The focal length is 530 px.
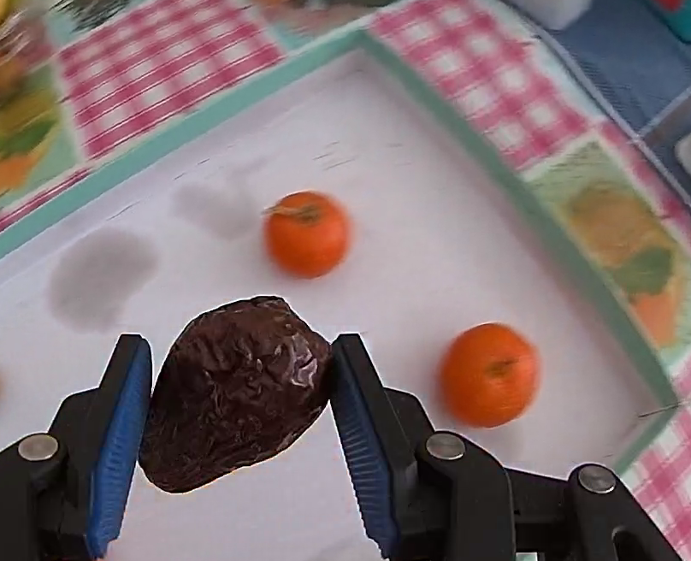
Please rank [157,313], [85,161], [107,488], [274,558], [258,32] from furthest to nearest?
1. [258,32]
2. [85,161]
3. [157,313]
4. [274,558]
5. [107,488]

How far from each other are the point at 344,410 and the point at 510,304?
138mm

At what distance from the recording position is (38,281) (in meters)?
0.228

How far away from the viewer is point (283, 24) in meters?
0.278

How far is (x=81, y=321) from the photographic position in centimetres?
22.1

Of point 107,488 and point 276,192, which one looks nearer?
point 107,488

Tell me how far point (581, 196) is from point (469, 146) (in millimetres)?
67

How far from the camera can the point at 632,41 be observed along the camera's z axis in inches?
10.95

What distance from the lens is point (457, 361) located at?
18.7 cm

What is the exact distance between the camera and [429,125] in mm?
244

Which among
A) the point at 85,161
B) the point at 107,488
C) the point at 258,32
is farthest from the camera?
the point at 258,32

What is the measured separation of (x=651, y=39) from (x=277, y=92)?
0.252m

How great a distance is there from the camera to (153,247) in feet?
0.768

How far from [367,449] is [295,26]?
0.258 m

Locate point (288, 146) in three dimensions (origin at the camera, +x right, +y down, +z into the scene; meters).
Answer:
(-0.027, -0.065, 0.251)

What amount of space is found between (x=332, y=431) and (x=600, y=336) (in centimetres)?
12.0

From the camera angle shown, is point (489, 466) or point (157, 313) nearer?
point (489, 466)

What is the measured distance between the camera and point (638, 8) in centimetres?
29.1

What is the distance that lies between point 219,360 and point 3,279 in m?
0.192

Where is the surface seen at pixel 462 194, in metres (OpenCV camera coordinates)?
(0.055, -0.038, 0.239)

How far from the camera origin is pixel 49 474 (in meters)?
0.065

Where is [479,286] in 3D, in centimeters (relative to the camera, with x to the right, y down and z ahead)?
(5.9, 0.3, 22.4)

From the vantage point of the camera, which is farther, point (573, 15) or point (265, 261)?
point (573, 15)
